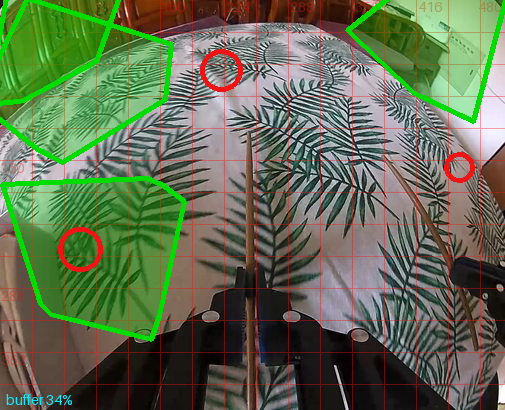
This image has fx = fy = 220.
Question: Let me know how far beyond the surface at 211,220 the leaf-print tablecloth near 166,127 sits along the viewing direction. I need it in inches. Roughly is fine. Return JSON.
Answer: {"value_in": 2}

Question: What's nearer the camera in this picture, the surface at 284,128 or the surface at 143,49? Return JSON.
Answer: {"value": "surface at 284,128"}

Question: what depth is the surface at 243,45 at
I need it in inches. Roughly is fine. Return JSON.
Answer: {"value_in": 12}

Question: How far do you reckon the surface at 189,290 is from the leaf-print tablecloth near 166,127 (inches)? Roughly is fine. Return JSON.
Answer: {"value_in": 6}

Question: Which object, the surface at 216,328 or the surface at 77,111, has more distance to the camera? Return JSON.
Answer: {"value": "surface at 77,111"}

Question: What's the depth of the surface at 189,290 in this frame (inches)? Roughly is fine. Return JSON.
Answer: {"value_in": 5}

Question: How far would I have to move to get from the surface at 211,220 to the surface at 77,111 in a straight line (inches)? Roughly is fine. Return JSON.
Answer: {"value_in": 12}

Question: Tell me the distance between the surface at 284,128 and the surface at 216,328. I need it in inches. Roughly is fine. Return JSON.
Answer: {"value_in": 7}

